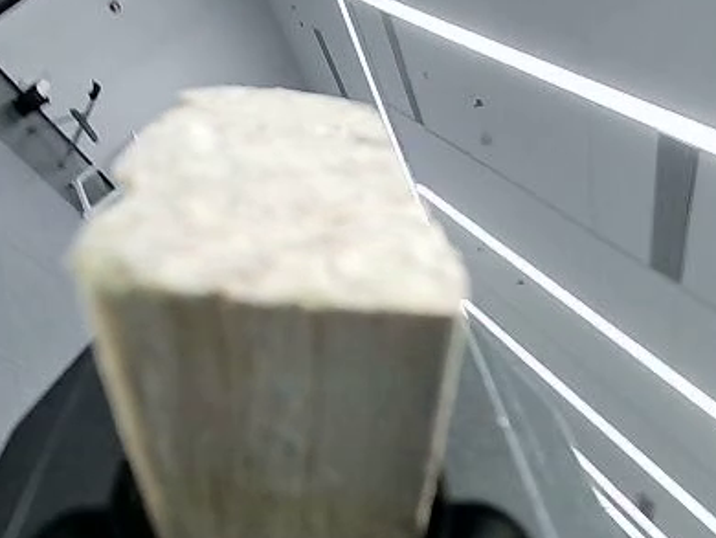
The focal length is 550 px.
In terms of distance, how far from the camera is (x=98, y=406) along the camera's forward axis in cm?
6.6

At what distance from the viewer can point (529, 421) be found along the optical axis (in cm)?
6.8

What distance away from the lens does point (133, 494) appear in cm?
6.2

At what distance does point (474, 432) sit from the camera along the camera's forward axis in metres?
0.07

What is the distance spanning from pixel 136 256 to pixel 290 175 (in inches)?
0.82

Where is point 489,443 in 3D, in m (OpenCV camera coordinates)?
(0.015, 0.020, 0.065)

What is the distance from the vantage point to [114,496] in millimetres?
60

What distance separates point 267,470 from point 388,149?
0.04m

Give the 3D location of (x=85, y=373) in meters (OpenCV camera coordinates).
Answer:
(-0.034, 0.013, 0.069)

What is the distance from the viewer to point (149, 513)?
63 millimetres

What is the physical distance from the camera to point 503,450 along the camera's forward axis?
0.07m

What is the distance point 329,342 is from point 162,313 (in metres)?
0.02

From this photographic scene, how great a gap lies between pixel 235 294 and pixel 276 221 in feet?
0.04

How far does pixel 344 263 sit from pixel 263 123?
2.8 cm

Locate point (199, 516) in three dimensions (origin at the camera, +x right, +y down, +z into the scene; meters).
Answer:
(-0.018, 0.027, 0.062)

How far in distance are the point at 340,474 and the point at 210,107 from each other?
50 millimetres

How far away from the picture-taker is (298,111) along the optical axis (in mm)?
76

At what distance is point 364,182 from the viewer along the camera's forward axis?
66mm
